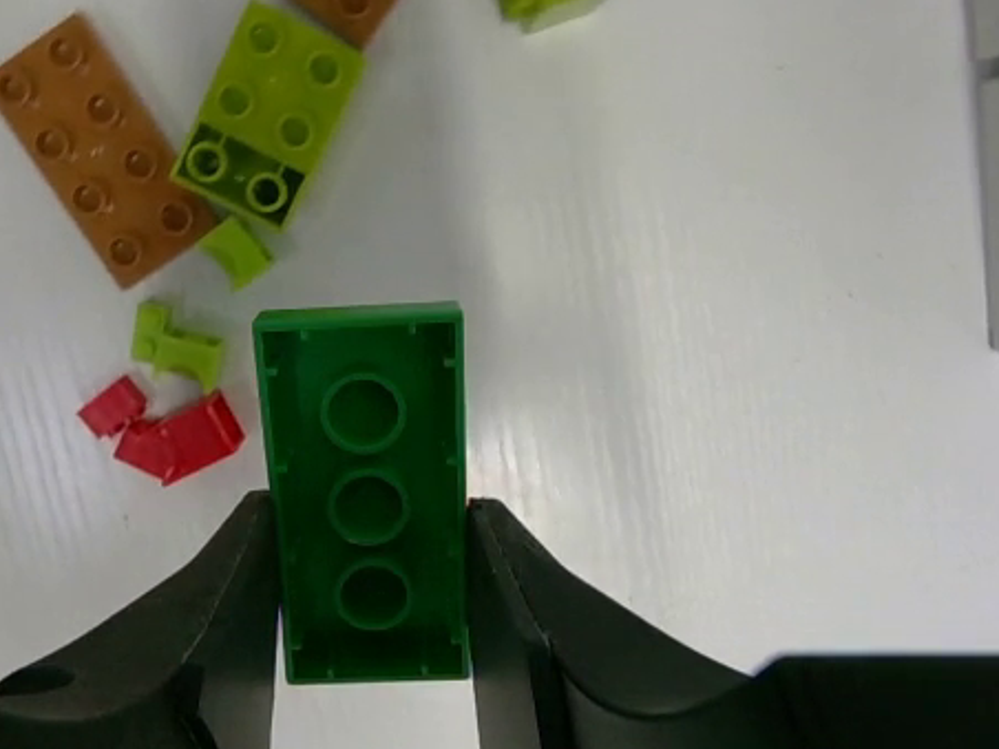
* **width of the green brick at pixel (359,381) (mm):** 30
